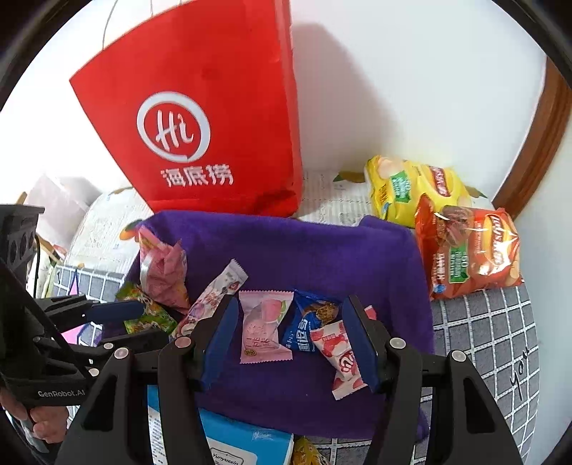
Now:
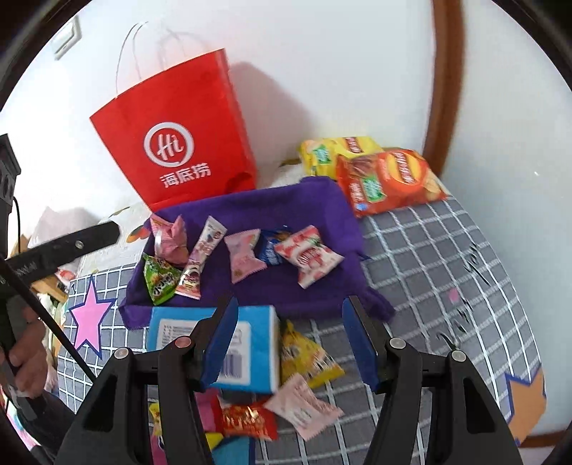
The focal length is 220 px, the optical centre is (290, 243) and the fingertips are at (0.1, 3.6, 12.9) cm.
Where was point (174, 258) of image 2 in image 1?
[166, 298]
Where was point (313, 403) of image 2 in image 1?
out of view
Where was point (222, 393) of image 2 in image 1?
out of view
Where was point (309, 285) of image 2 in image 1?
[344, 396]
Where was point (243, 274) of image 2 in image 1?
[258, 357]
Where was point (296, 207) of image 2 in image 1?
[351, 262]
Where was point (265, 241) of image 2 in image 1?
[298, 314]
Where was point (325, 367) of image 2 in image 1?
out of view
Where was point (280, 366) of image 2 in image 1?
out of view
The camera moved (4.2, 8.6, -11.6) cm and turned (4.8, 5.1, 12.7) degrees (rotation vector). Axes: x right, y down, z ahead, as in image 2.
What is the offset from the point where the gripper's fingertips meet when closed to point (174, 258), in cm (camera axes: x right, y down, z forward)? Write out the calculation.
Match in image 1: (166, 298)
Lens distortion: too large to triangulate
Estimated depth ≈ 30.6 cm
Right of the camera ≈ -17.9 cm
Down from the camera ≈ 2.3 cm
From the fingertips = (right, down, depth) − fingertips = (-17.9, 2.3, 30.6) − (0.1, 3.6, 12.9) = (-18.0, -1.3, 17.7) cm
Between the fingers? no
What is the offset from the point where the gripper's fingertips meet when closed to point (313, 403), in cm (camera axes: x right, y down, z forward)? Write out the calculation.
Match in image 1: out of view, so can't triangulate
Estimated depth ≈ 17.8 cm
Right of the camera ≈ 2.4 cm
Down from the camera ≈ 16.1 cm
From the fingertips = (right, down, depth) − fingertips = (2.4, 16.1, 17.8) − (0.1, 3.6, 12.9) = (2.3, 12.5, 4.9) cm
Between the fingers? no
